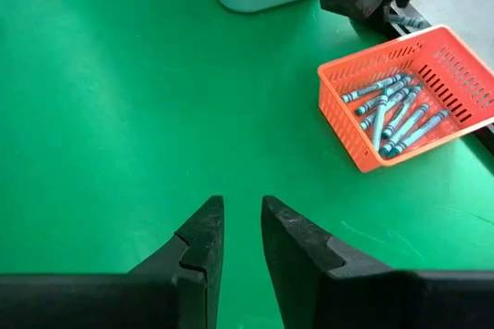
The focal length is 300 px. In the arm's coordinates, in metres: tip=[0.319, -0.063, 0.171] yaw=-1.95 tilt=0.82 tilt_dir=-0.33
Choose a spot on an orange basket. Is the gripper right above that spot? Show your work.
Orange basket: pixel (428, 54)
Where the gripper would land: (242, 270)
Error right in the picture: about 0.209 m
Error up in the picture: about 0.216 m
Picture right, in the arm's axes = (cos(yaw), sin(yaw)) = (cos(-1.95), sin(-1.95)) = (-0.370, -0.929)
Picture up, in the arm's axes = (-sin(yaw), cos(yaw)) = (0.929, -0.370)
Move = error right * picture right + error up * picture up = 0.209 * (-0.370, -0.929) + 0.216 * (0.929, -0.370) = (0.123, -0.274) m
Target = tip + move = (0.319, -0.063) + (0.123, -0.274) = (0.442, -0.337) m
Length of the move = sqrt(0.123^2 + (-0.274)^2) = 0.300 m
Lined up (within 0.02 m)? 0.300 >= 0.02, so no
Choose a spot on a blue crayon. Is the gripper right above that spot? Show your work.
Blue crayon: pixel (438, 117)
Where the gripper would land: (242, 270)
Error right in the picture: about 0.210 m
Error up in the picture: about 0.147 m
Picture right, in the arm's axes = (cos(yaw), sin(yaw)) = (cos(-1.95), sin(-1.95)) = (-0.370, -0.929)
Picture up, in the arm's axes = (-sin(yaw), cos(yaw)) = (0.929, -0.370)
Move = error right * picture right + error up * picture up = 0.210 * (-0.370, -0.929) + 0.147 * (0.929, -0.370) = (0.059, -0.249) m
Target = tip + move = (0.319, -0.063) + (0.059, -0.249) = (0.378, -0.312) m
Length of the move = sqrt(0.059^2 + (-0.249)^2) = 0.256 m
Lined up (within 0.02 m)? 0.256 >= 0.02, so no
